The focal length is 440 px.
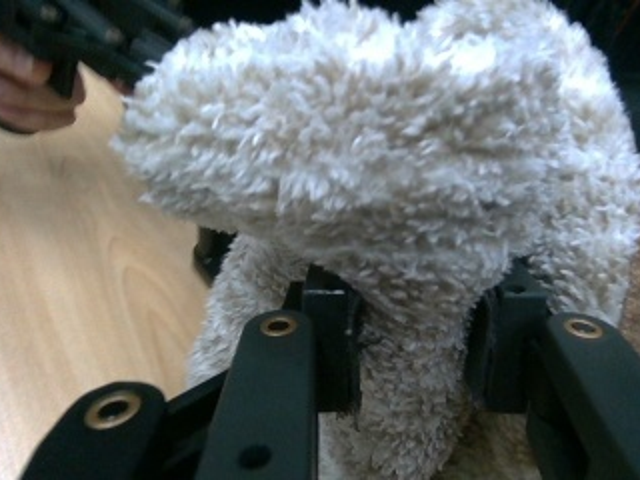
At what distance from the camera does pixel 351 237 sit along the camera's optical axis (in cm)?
7.5

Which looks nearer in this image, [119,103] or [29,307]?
[29,307]

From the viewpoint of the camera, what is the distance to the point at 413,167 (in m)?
0.068

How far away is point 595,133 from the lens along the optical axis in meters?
0.089

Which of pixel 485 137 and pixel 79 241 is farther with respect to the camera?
pixel 79 241

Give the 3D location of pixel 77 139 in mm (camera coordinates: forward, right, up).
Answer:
(375, -198, 83)

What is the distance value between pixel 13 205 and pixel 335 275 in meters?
0.314

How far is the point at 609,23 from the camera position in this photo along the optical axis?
1.621 metres

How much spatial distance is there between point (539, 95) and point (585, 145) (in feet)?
0.103

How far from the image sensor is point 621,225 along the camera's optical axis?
87 millimetres

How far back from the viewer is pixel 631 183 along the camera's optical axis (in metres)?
0.089

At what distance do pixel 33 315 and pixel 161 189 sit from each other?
0.232 metres

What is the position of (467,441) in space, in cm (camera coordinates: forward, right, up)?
(9.8, 3.4, -4.7)

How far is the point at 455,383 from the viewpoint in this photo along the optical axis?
0.089 meters

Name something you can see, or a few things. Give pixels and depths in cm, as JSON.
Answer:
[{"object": "fluffy cream cloth", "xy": [387, 191], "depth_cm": 6.9}]

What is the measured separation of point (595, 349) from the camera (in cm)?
6.2

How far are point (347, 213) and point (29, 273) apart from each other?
10.86 inches

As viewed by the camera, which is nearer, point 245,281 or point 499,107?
point 499,107
